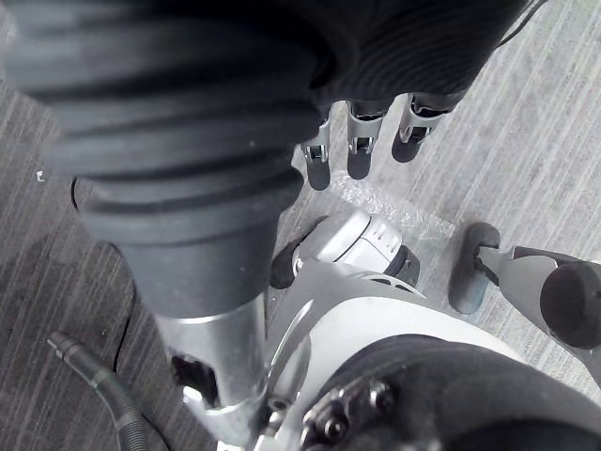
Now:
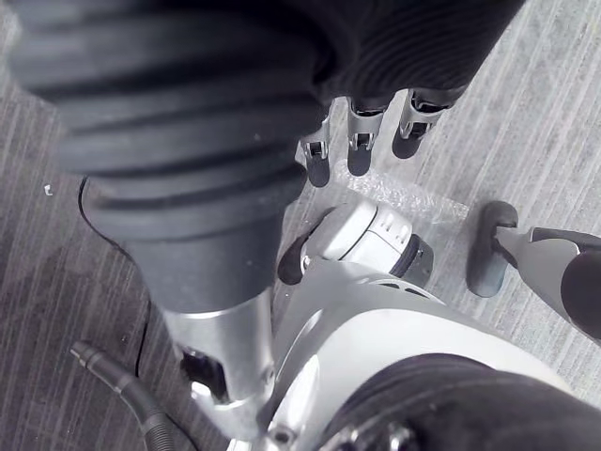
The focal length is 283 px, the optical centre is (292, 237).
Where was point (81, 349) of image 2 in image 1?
[58, 339]
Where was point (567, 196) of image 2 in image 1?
[548, 223]
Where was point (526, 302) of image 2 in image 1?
[504, 320]
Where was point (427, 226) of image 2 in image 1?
[415, 241]
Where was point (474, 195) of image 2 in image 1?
[461, 215]
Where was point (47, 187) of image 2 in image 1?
[39, 173]
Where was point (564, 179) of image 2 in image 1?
[546, 207]
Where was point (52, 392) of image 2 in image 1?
[24, 382]
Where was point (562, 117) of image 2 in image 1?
[547, 149]
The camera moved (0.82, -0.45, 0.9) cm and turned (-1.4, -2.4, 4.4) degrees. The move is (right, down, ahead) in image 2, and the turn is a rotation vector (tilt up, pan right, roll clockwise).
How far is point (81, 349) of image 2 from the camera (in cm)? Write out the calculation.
Match in image 1: (58, 339)
Lens distortion: small
With the camera's turn undone = (58, 339) rotated by (1.4, 2.4, -4.4) degrees = (87, 345)
Parallax in x = 87 - 81 = 6 px, too small to triangulate
Estimated depth ≈ 63.5 cm
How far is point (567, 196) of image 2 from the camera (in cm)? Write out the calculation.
Match in image 1: (548, 223)
Lens distortion: small
With the camera's turn undone = (548, 223) rotated by (1.4, 2.4, -4.4) degrees = (569, 194)
Parallax in x = 569 - 567 = 2 px, too small to triangulate
Estimated depth ≈ 60.7 cm
